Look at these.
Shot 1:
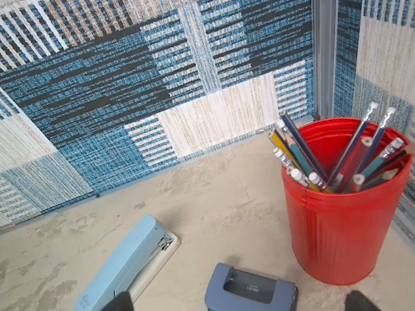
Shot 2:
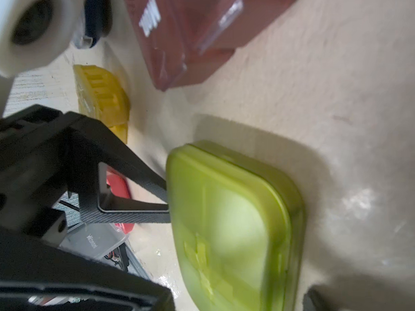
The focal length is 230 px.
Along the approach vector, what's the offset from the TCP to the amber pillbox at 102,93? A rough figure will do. 11cm ahead.
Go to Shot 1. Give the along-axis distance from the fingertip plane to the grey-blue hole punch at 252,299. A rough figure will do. The grey-blue hole punch at 252,299 is 12cm ahead.
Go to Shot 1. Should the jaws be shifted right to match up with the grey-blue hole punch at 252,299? Yes
